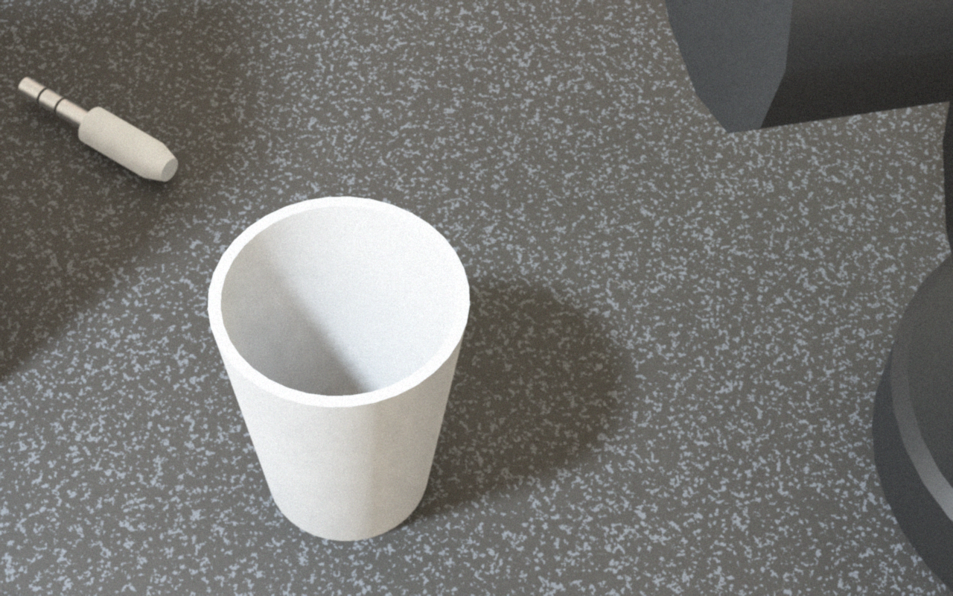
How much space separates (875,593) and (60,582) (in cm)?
22.6

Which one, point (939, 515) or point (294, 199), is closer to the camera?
point (939, 515)

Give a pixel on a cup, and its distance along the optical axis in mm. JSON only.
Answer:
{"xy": [342, 336], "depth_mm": 537}

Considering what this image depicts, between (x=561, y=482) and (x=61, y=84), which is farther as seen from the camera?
(x=61, y=84)

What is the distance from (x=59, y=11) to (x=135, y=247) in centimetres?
10.9

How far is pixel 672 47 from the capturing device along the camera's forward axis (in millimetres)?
654

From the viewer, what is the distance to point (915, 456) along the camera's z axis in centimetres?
52.0

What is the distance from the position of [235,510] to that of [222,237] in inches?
3.92

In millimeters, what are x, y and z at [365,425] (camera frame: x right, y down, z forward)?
(-28, 32, 473)

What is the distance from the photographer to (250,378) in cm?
46.7

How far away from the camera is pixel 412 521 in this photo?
21.27 inches

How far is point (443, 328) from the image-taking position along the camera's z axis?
0.50m

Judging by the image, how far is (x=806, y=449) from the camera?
21.97 inches

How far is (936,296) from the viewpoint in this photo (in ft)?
1.80

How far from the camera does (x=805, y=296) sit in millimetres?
592

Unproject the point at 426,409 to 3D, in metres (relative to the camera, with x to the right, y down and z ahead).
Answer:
(-0.013, 0.028, 0.485)

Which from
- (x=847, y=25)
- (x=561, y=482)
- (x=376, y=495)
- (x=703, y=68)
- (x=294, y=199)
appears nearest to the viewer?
(x=847, y=25)

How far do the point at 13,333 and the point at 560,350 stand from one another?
0.17 meters
